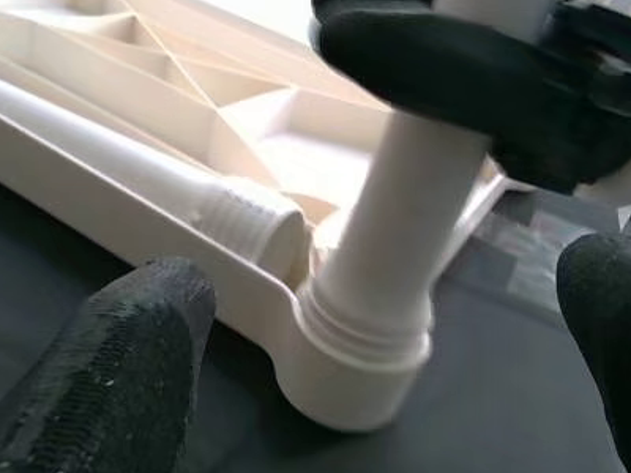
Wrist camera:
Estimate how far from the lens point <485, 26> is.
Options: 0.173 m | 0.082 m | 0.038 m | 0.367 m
0.173 m

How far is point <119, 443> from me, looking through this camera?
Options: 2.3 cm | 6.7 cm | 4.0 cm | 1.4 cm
6.7 cm

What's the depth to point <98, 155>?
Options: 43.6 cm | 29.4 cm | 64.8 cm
29.4 cm

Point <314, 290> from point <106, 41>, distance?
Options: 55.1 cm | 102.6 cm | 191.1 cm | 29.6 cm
29.6 cm

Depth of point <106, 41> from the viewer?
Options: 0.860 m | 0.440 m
0.440 m

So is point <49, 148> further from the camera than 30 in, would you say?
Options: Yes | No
No

